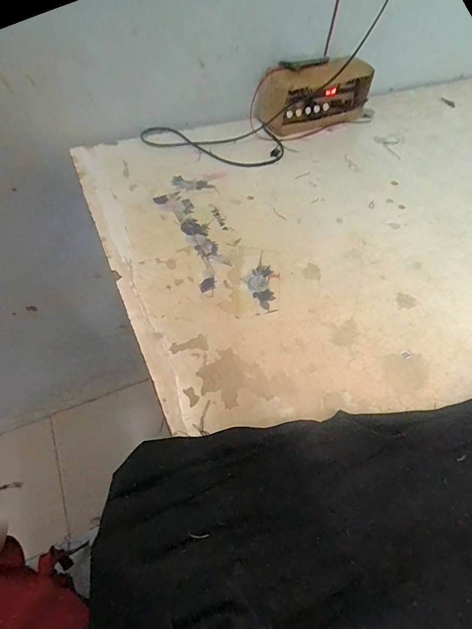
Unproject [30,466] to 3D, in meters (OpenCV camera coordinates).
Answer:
(-0.565, 0.418, 0.976)

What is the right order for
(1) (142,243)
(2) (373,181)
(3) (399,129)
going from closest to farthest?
(1) (142,243)
(2) (373,181)
(3) (399,129)

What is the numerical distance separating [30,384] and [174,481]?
2.671ft

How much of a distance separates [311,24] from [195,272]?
1.527 ft

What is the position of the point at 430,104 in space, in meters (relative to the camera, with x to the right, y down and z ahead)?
(0.375, -0.404, 0.683)

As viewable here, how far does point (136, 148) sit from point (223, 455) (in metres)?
0.473

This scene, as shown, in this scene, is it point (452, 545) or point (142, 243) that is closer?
point (452, 545)

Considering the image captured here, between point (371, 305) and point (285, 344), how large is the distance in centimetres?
11.2

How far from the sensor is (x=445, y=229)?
1.535 feet

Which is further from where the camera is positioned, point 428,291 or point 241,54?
point 241,54

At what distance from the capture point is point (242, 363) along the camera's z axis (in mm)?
339

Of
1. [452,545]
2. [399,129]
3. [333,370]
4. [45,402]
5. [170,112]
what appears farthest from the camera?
[45,402]

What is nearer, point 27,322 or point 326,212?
point 326,212

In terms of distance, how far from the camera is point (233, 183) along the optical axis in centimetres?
50.7

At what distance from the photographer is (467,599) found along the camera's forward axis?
195 mm

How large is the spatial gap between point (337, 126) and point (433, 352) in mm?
458

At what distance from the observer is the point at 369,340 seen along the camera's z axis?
14.10 inches

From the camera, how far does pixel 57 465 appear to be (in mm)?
1001

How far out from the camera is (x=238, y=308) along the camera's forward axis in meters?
0.378

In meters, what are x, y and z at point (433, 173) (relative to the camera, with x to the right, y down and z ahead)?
(0.301, -0.214, 0.540)

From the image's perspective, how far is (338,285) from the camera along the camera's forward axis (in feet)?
1.319

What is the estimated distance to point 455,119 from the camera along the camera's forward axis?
2.105 feet

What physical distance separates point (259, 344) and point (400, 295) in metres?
0.173
